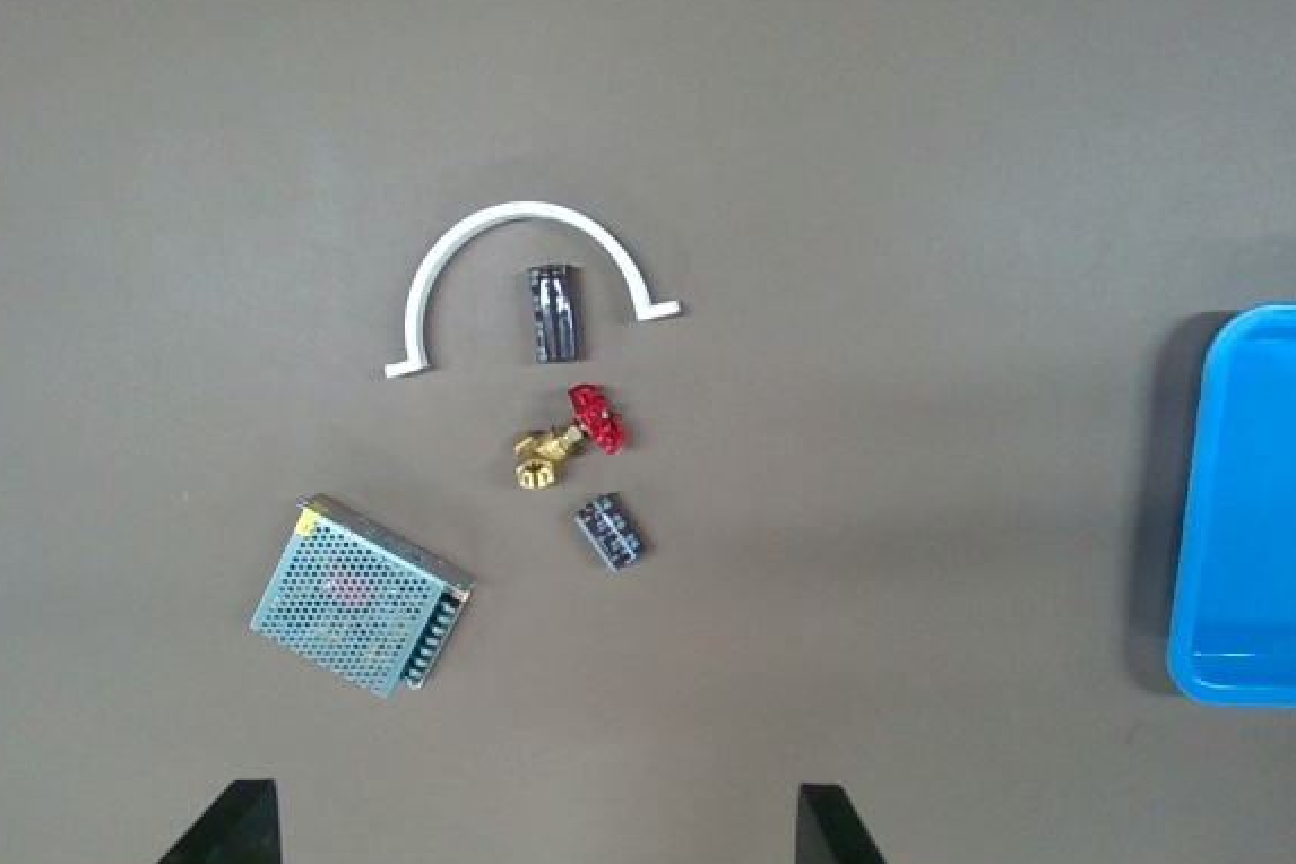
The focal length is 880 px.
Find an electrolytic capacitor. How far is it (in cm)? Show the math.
Position in the image: (609, 534)
Edge pixels: (590, 500), (633, 564)
Apparent span = sqrt((633 - 590)^2 + (564 - 500)^2) = 77 px
Actual span ≈ 5.3 cm
Depth = focal length * actual span / apparent span = 880 * 5.3 / 77 = 60.6 cm
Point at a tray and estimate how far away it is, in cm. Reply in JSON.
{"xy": [1247, 512], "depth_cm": 58.4}
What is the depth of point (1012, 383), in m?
0.583
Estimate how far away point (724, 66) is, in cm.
55.7
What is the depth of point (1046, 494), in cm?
59.6
